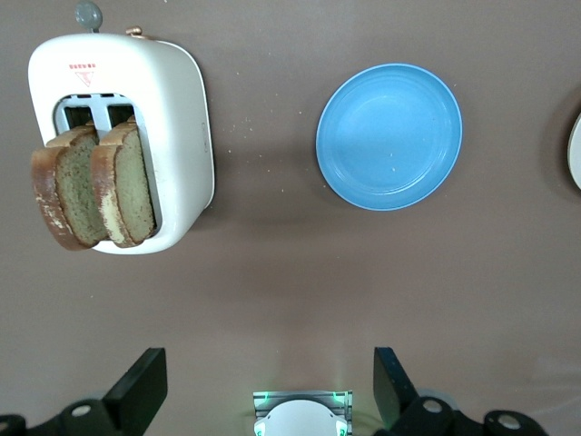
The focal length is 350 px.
Turning the image 90 degrees counterclockwise, in which half would the white toaster land, bottom or top? bottom
Is the statement 'the white toaster is to the left of the gripper, as the camera sees it' false or true? true
